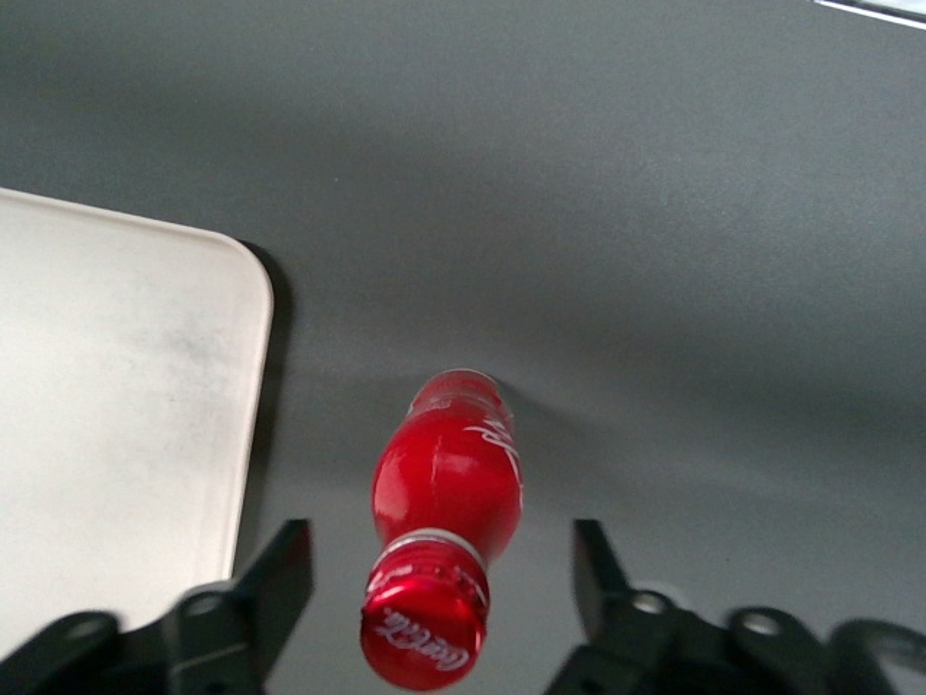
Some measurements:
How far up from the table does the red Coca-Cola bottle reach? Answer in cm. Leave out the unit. 19
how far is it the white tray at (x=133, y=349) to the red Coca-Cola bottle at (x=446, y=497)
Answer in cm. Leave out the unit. 22
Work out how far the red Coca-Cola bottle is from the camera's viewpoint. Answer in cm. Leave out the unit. 16
